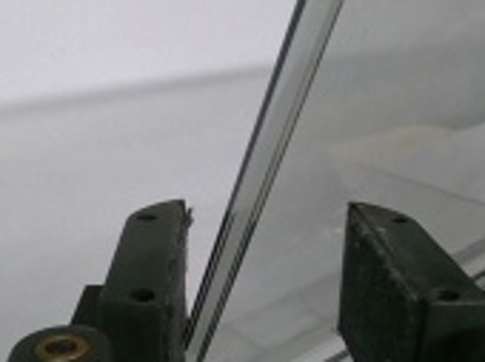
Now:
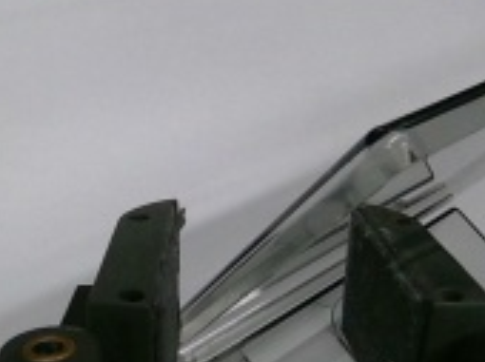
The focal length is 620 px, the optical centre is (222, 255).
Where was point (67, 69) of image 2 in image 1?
[128, 5]
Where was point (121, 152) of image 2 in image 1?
[183, 115]
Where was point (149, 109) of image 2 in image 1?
[218, 69]
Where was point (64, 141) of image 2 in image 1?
[119, 91]
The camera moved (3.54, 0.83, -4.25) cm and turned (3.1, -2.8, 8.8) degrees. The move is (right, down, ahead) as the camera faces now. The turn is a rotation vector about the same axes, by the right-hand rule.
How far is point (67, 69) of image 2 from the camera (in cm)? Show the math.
Match in image 1: (128, 5)
Lens distortion: small
With the camera's turn undone = (128, 5) rotated by (-3.1, 2.8, -8.8) degrees = (127, 59)
Parallax in x = 127 - 67 = 60 px
Pixels from centre = 127 - 222 = -95 px
Depth = (focal length * move right - pixels from centre * move ahead) / parallax = (620 * 3.54 - (-95) * (-4.25)) / 60 = (2194.8 - 403.75) / 60 = 1791.05 / 60 = 29.9 cm
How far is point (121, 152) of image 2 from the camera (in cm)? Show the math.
Match in image 1: (183, 115)
Lens distortion: small
With the camera's turn undone = (183, 115) rotated by (-3.1, 2.8, -8.8) degrees = (195, 155)
Parallax in x = 195 - 121 = 74 px
Pixels from centre = 195 - 222 = -27 px
Depth = (focal length * move right - pixels from centre * move ahead) / parallax = (620 * 3.54 - (-27) * (-4.25)) / 74 = (2194.8 - 114.75) / 74 = 2080.05 / 74 = 28.1 cm
